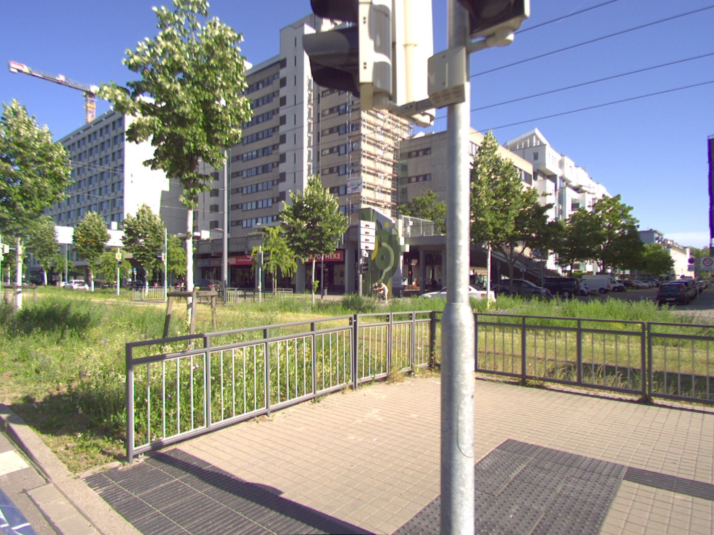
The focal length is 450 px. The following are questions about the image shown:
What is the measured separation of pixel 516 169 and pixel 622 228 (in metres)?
57.5

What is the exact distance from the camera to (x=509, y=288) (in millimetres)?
38123

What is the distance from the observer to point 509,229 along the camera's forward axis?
1642 cm

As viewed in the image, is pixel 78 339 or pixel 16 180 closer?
pixel 78 339

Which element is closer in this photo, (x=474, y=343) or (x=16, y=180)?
(x=474, y=343)

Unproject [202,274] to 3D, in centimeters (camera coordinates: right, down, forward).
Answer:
(-2554, 113, 7251)

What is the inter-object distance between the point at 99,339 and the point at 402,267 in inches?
1269

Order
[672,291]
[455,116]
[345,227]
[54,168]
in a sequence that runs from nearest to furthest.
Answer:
1. [455,116]
2. [54,168]
3. [345,227]
4. [672,291]

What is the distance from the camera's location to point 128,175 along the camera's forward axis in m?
77.7

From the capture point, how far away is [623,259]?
6924 centimetres

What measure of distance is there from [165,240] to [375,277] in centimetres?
1854

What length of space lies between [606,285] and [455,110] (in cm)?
6313

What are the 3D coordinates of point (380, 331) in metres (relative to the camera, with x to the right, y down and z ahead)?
(0.64, 1.70, 12.12)

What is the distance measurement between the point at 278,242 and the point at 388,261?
10.4 m

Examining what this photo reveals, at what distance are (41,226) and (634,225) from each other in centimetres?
7199

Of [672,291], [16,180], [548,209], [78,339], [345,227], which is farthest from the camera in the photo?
[548,209]

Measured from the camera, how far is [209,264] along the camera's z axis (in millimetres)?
60780

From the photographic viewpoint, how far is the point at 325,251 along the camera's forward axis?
73.1 ft

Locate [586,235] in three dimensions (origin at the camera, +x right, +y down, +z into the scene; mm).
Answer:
(27379, -3712, 54365)

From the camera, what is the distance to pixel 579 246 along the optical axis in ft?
175

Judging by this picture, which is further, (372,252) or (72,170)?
(372,252)

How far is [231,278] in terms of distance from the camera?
67997mm

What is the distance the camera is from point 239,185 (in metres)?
75.4
